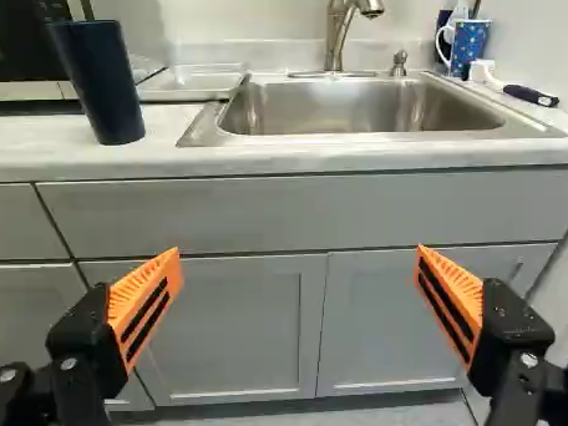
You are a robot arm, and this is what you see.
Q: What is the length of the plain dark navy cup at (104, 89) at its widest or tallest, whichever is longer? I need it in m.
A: 0.169
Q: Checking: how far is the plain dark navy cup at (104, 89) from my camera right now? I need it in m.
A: 0.419
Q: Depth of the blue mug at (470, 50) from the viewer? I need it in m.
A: 0.795
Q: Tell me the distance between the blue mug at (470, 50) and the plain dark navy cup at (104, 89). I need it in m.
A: 0.865
